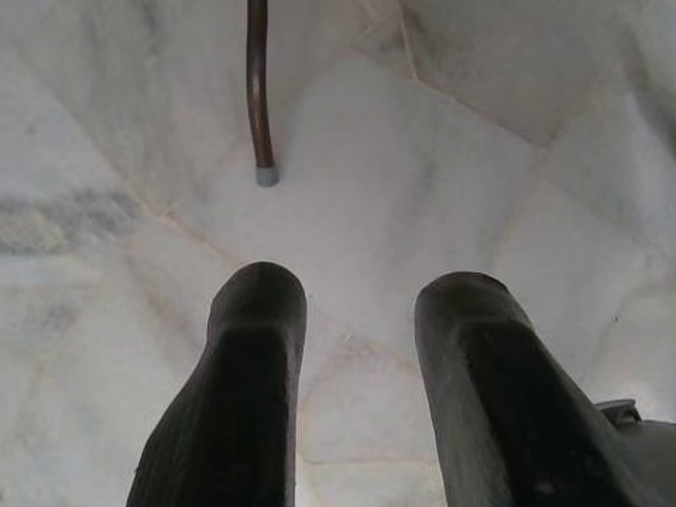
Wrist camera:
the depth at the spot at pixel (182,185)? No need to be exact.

70 cm

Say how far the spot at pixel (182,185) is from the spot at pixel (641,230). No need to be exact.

52 cm

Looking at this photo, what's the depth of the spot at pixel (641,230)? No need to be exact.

62 cm

